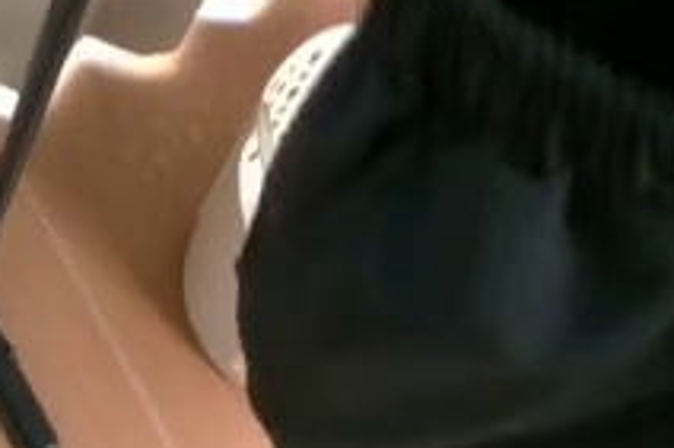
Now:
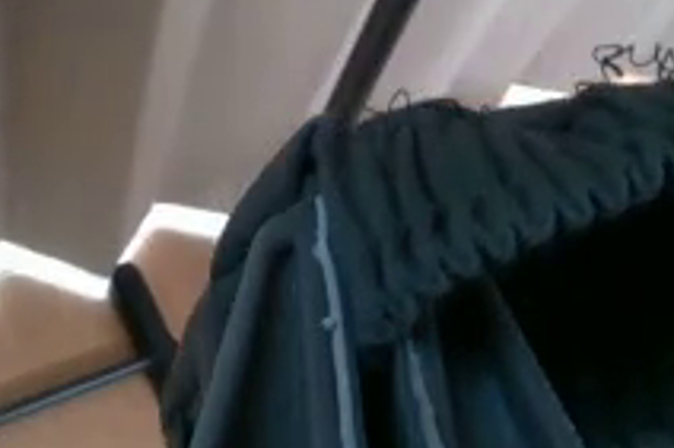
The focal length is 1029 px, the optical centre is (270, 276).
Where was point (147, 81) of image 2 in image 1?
out of view
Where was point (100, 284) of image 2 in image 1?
out of view
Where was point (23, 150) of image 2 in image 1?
out of view
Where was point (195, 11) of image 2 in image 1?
out of view
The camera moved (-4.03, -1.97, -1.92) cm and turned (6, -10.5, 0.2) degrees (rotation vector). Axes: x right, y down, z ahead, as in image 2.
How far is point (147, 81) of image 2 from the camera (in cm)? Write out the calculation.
Same point in image 1: out of view, so can't triangulate
Estimated depth ≈ 96.2 cm
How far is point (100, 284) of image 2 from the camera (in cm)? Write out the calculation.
Same point in image 1: out of view, so can't triangulate
Estimated depth ≈ 128.5 cm
